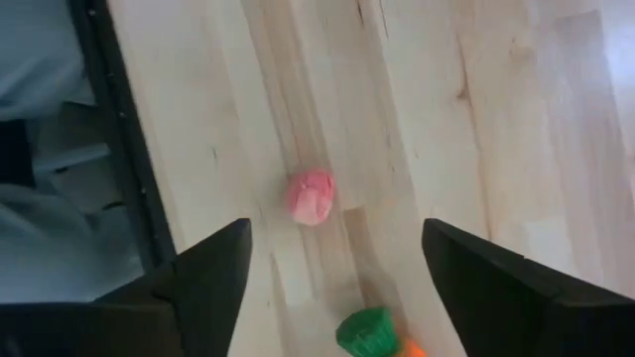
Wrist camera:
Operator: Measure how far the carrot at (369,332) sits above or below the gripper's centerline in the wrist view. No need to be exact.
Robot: I'd say 0.07m down.
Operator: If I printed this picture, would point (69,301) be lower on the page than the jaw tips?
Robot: Yes.
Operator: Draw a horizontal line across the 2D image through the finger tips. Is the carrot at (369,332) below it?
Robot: Yes.
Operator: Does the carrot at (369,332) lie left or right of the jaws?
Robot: Should be right.
